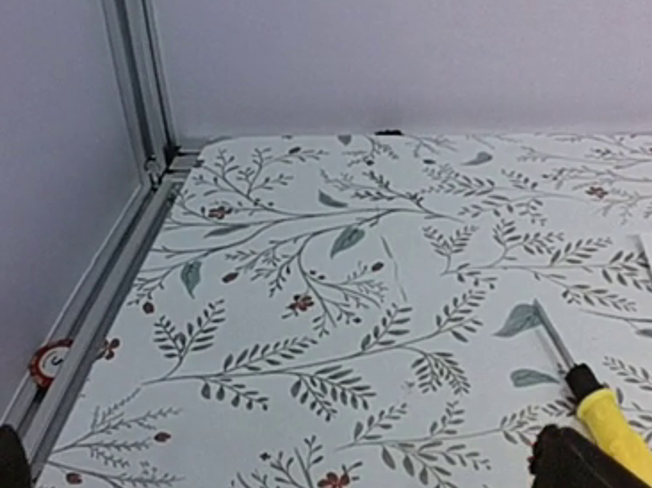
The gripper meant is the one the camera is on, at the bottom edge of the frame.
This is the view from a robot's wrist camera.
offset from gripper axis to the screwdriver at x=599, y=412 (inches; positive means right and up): [5.3, -4.0]
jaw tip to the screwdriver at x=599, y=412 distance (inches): 7.5
